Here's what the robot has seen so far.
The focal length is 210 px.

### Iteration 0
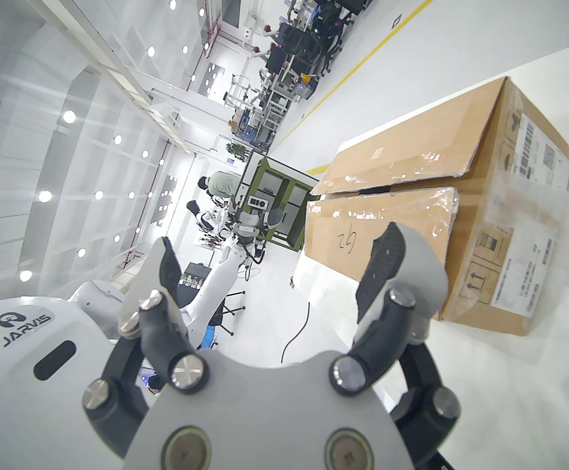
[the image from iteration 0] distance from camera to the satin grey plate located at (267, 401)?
about 2.0 inches

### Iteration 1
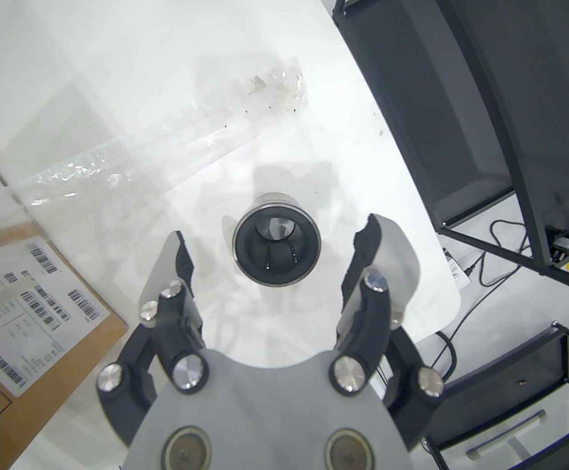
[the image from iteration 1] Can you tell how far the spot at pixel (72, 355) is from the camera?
about 6.1 inches

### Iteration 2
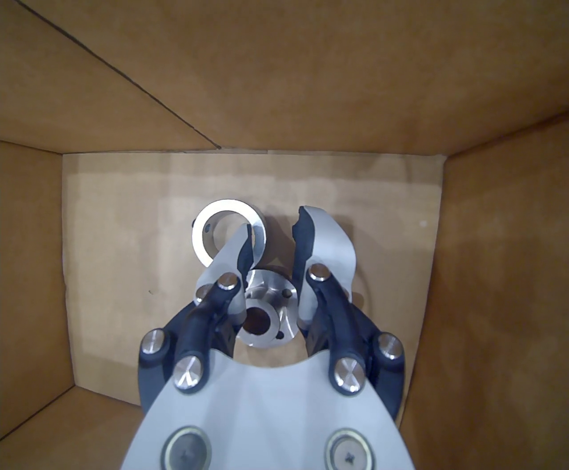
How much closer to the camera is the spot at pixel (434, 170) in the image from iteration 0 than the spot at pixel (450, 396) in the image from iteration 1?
27.6 inches

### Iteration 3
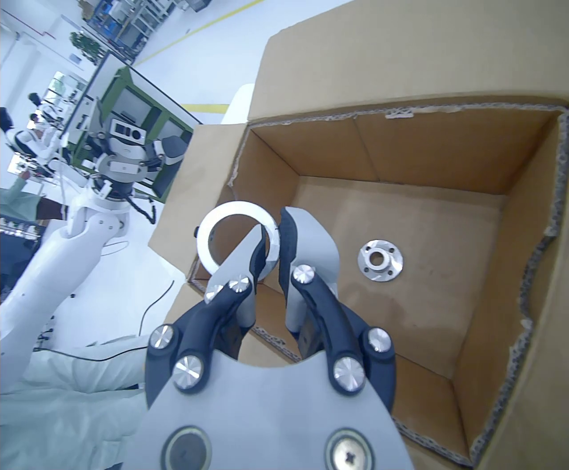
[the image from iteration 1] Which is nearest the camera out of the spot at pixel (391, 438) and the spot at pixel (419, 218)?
the spot at pixel (391, 438)
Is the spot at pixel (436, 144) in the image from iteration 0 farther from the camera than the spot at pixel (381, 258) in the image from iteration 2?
yes

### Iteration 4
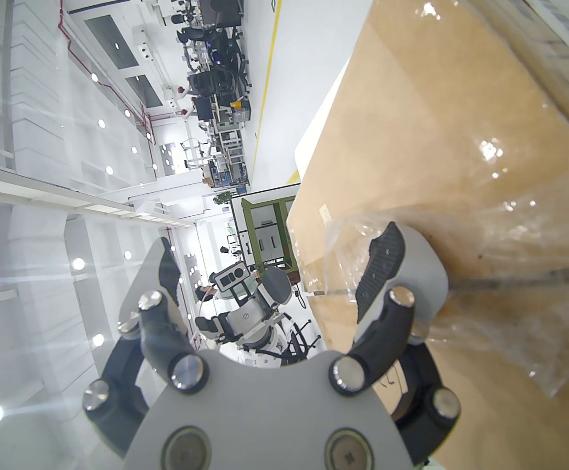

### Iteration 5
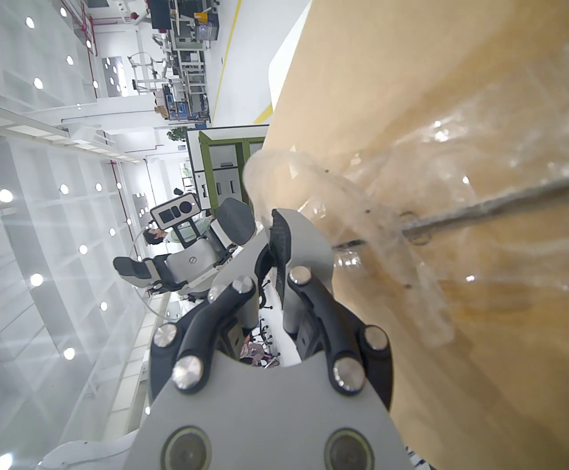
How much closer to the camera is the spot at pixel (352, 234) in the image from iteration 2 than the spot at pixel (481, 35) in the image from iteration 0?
37.6 inches
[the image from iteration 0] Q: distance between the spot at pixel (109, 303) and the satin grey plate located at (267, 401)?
about 22.8 inches
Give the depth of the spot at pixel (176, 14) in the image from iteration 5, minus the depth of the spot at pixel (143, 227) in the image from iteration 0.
-106.7 inches
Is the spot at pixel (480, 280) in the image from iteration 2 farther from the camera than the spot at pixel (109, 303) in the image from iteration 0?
no
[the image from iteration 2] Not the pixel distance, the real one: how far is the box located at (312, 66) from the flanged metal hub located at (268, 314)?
about 5.1 inches
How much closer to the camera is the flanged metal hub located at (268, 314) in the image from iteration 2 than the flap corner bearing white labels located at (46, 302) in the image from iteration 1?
0.9 inches
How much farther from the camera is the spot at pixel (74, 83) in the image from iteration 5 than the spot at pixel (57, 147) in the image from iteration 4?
45.6 inches
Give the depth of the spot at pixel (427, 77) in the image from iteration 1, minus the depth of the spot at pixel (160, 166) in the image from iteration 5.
-224.8 inches
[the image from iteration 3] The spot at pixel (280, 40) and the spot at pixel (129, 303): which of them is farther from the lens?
the spot at pixel (129, 303)
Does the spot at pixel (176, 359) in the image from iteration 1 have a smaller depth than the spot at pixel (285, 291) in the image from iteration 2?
yes
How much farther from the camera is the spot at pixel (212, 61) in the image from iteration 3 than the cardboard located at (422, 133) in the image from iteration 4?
96.8 inches
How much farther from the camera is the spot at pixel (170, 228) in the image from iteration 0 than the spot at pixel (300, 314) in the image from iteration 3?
241.2 inches
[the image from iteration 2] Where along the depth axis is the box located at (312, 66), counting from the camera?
about 2.2 inches
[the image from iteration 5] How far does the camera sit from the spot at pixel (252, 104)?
about 106.7 inches
